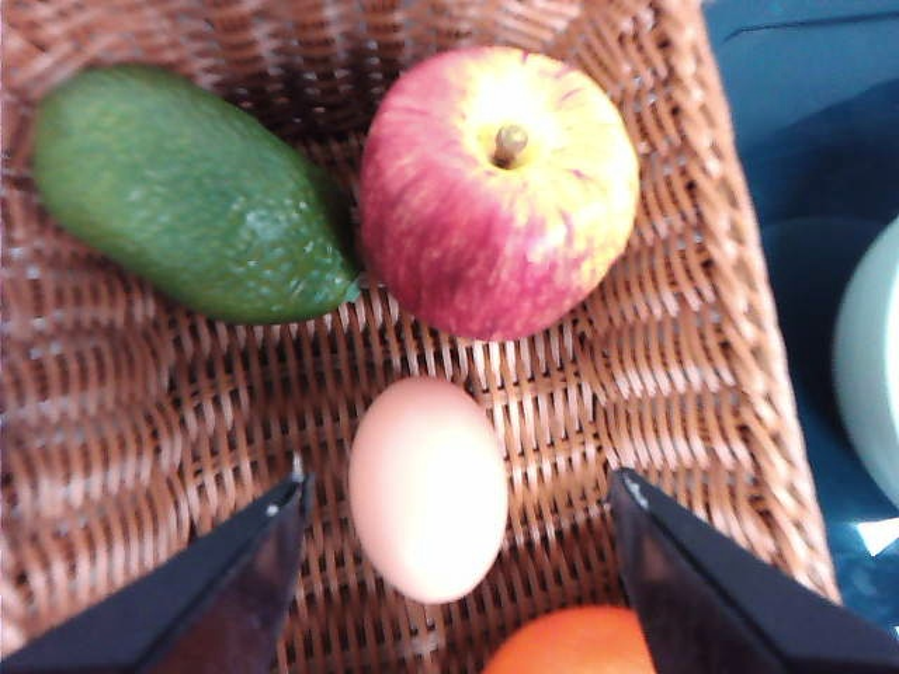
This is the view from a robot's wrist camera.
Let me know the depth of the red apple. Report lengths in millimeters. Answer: 139 millimetres
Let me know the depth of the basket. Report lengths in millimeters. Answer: 184 millimetres
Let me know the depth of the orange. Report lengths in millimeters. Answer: 165 millimetres
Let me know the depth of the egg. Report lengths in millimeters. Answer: 162 millimetres
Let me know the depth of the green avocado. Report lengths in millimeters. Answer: 144 millimetres
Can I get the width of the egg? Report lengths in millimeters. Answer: 42 millimetres
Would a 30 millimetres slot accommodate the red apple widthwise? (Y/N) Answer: N
